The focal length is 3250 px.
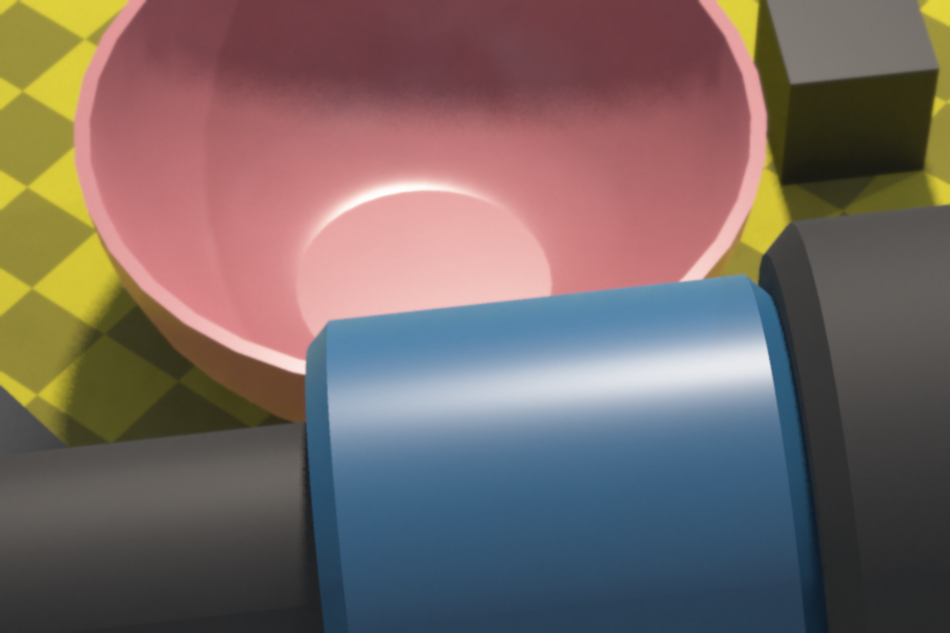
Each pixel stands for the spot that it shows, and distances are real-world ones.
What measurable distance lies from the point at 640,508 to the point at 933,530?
3.4cm

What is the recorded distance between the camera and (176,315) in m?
0.59

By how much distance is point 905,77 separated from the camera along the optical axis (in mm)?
663

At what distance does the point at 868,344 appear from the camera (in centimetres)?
38.4

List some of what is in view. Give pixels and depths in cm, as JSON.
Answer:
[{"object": "block", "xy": [845, 87], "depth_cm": 66.2}]

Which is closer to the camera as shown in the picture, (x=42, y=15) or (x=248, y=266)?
(x=248, y=266)

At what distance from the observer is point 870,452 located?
37.7 cm

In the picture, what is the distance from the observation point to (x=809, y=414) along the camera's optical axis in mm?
383

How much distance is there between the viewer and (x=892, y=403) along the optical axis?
1.246 feet

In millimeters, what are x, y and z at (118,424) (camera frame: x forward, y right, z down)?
(643, -71, 21)

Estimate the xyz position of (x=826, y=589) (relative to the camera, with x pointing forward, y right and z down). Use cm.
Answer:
(38.2, 4.1, 3.2)

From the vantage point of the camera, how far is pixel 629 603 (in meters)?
0.38

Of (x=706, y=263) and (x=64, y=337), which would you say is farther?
(x=64, y=337)

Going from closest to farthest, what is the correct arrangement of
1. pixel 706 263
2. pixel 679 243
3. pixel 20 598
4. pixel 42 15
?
pixel 20 598, pixel 706 263, pixel 679 243, pixel 42 15

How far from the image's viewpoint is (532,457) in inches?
15.18

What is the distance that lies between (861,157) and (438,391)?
0.30 m

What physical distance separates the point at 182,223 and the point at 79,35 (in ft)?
0.26

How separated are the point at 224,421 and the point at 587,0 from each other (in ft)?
0.38
